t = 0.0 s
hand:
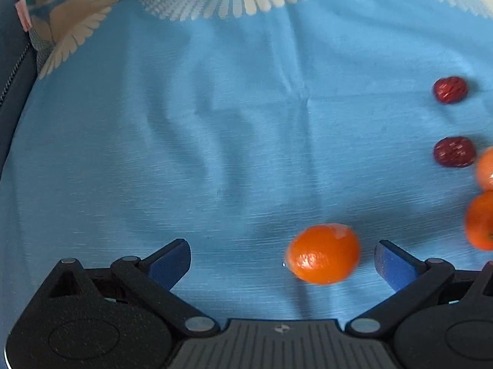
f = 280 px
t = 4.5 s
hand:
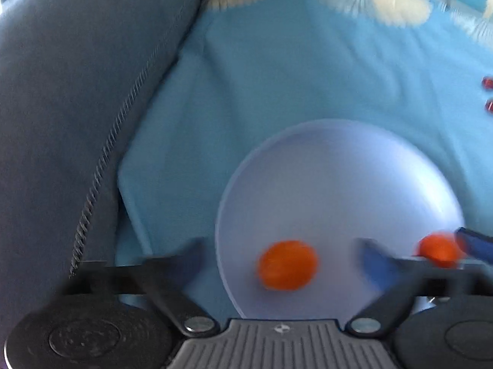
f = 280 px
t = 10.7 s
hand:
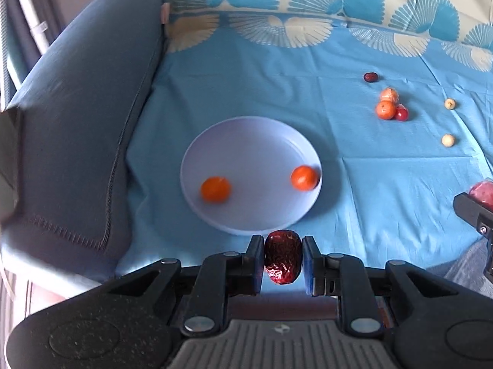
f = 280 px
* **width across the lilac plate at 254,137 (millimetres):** 197
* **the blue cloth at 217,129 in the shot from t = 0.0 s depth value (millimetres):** 194
